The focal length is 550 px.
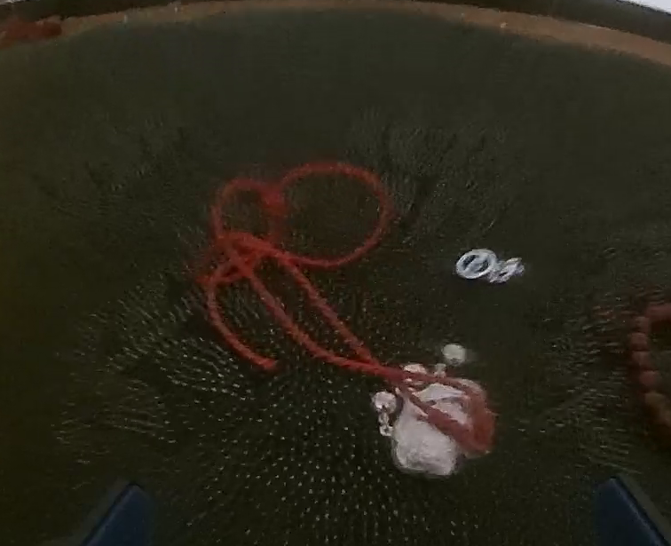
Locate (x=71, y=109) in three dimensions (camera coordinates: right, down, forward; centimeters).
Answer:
(-14.0, -8.9, 25.6)

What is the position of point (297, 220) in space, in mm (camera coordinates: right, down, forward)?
(-14, -19, 200)

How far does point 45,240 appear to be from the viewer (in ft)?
0.644

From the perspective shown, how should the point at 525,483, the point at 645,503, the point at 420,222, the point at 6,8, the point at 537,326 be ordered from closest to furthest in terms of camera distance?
the point at 645,503, the point at 525,483, the point at 537,326, the point at 420,222, the point at 6,8

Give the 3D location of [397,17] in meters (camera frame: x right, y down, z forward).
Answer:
(0.036, -0.162, 0.315)

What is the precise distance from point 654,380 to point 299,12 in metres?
0.288

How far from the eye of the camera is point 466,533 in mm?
129

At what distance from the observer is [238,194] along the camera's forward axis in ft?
0.685

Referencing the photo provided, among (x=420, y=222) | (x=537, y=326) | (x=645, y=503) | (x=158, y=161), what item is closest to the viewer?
(x=645, y=503)

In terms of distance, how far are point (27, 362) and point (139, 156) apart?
105mm

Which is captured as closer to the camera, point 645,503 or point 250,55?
point 645,503

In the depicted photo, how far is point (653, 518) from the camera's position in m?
0.080

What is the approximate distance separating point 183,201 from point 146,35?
0.554 feet

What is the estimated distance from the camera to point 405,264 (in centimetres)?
18.6

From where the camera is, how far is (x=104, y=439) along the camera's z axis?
0.477ft

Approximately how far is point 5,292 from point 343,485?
0.472 ft

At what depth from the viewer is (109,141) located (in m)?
0.235

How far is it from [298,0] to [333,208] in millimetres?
1353

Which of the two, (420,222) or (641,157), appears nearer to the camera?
(420,222)

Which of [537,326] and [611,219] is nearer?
[537,326]

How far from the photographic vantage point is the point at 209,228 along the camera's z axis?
0.649 ft

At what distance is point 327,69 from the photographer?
0.269 meters

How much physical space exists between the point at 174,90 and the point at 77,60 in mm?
91
